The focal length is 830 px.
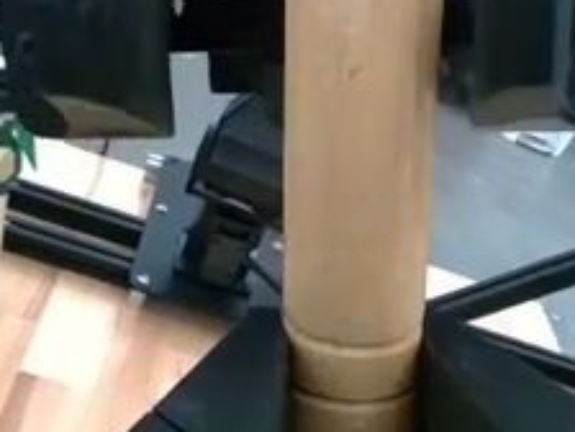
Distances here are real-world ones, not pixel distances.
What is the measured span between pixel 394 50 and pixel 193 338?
22.00 inches

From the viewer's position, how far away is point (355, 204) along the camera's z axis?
0.301 ft

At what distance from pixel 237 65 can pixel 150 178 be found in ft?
1.999

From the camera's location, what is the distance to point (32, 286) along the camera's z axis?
0.607m

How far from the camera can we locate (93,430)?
1.705ft

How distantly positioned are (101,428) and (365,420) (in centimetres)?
45.8

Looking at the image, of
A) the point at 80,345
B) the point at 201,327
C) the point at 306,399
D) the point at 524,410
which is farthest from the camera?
the point at 201,327

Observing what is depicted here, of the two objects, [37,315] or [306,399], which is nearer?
[306,399]

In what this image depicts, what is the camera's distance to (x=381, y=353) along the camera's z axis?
0.097m

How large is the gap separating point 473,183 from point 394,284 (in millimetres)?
3290

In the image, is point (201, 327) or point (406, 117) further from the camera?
point (201, 327)

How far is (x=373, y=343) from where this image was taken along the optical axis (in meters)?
0.096

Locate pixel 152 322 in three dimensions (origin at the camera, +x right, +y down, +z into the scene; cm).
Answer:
(-10.2, 8.0, 62.5)

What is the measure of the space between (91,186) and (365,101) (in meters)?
0.664

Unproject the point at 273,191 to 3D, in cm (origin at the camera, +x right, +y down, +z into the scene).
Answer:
(-1.0, -1.8, 60.1)

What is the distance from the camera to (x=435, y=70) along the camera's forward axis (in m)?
0.092

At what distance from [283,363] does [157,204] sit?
24.85 inches

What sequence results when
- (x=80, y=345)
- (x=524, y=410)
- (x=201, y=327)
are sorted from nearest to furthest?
(x=524, y=410) < (x=80, y=345) < (x=201, y=327)

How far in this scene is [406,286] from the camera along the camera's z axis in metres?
0.095

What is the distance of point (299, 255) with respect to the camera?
9.6cm

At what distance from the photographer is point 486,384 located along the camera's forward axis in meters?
0.081

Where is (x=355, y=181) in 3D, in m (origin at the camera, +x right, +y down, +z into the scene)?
(0.007, -0.004, 0.091)

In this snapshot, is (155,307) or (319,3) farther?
(155,307)
